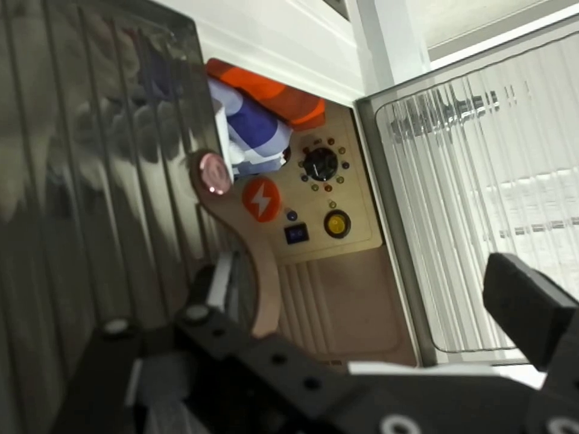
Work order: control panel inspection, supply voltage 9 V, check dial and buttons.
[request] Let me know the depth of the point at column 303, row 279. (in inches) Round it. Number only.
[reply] 16
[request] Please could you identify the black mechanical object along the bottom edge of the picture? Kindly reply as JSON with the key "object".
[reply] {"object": "gripper"}
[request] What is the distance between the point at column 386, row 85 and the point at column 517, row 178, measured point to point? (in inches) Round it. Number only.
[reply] 5
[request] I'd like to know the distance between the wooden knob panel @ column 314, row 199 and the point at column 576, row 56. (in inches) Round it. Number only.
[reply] 8
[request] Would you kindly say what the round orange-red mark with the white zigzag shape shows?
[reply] It shows a white lightning bolt symbol.
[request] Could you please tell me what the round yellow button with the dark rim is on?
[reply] It is on the tan panel.
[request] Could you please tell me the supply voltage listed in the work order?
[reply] 9 V
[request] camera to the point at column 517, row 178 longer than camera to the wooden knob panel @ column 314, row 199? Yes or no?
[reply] no
